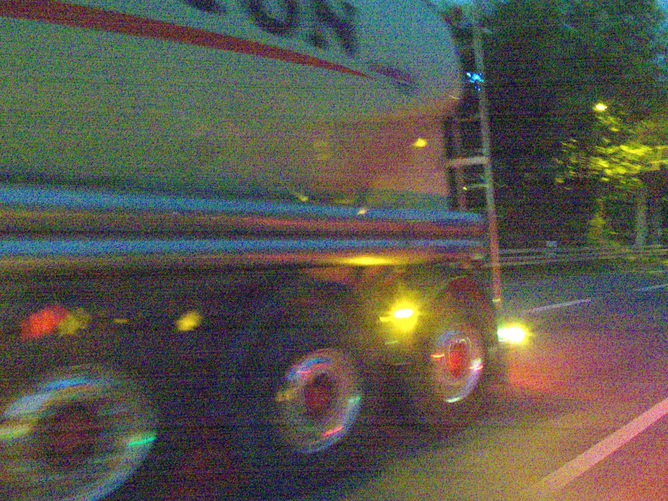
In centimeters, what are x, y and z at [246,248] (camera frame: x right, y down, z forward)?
(-46, -1, 256)

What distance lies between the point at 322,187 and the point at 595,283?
47.0 ft

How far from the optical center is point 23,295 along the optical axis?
2437 millimetres

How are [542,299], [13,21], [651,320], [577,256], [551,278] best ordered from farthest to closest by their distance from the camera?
[577,256], [551,278], [542,299], [651,320], [13,21]

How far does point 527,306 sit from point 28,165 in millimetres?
9669

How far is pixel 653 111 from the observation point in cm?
2379

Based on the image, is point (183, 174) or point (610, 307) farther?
point (610, 307)

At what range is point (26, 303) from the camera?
2.43 m

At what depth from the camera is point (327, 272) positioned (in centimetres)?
345

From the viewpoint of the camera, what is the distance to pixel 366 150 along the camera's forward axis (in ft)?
10.5

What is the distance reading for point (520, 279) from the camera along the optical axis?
15.6 metres

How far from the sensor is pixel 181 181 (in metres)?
2.47

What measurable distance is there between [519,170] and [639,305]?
11.2 meters

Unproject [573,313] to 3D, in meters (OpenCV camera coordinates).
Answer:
(4.60, 1.16, 8.93)

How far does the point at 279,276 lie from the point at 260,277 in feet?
0.51

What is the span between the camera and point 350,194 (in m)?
3.15

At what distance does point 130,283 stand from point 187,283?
1.06 feet

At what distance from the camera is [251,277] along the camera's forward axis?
313 cm

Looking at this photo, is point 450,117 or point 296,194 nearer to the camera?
point 296,194

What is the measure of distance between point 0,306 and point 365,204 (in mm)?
2258

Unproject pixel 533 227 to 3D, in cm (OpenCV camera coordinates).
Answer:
(941, -105, 2182)

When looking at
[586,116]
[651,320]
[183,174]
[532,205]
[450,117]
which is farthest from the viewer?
[532,205]

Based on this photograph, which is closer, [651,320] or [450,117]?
[450,117]
